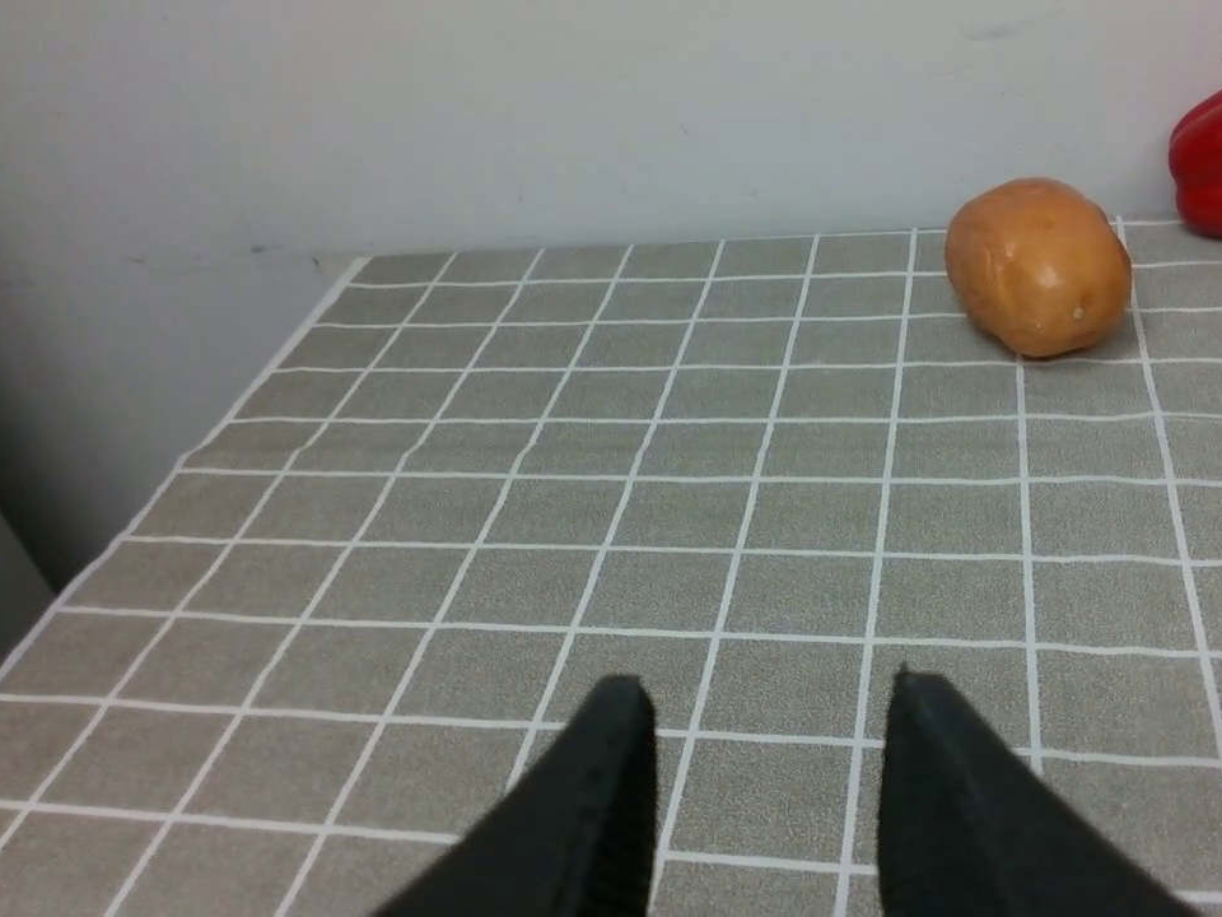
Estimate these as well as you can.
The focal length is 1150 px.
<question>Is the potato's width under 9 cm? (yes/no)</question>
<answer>Yes</answer>
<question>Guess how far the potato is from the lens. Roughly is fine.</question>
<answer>Around 43 cm</answer>
